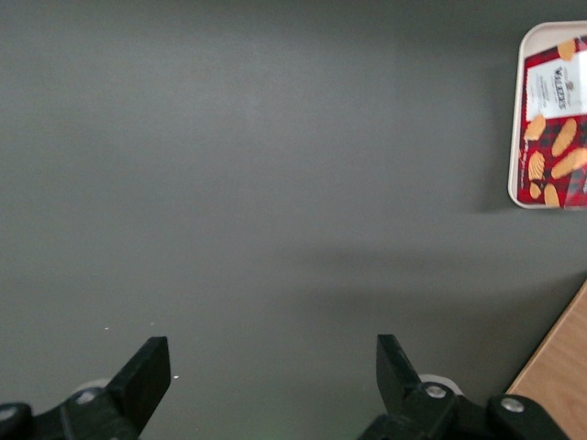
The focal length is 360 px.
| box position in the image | column 554, row 127 |
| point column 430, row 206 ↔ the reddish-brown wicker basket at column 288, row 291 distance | No reddish-brown wicker basket visible |
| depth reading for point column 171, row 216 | 0.58 m |
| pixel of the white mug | No white mug in this image |
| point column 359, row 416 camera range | 0.64 m |
